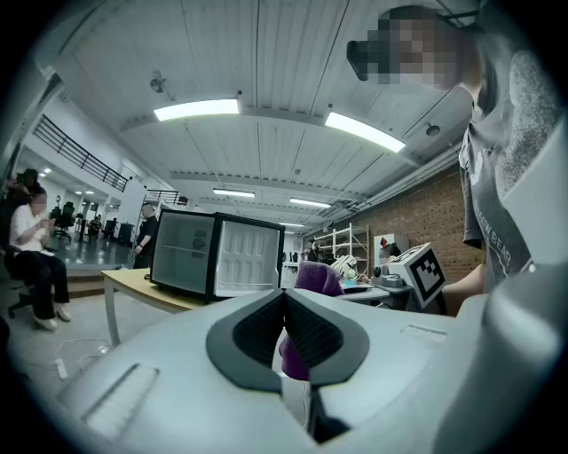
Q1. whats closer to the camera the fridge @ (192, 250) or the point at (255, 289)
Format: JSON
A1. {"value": "point at (255, 289)"}

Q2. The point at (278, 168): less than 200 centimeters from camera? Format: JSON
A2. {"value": false}

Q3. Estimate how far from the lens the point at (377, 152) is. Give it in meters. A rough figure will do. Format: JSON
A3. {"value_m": 1.91}

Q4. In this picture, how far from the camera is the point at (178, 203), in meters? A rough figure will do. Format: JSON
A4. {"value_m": 4.30}

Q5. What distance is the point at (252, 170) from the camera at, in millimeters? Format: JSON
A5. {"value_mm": 2959}

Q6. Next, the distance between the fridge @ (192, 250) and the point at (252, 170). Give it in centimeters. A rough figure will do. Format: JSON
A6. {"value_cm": 260}

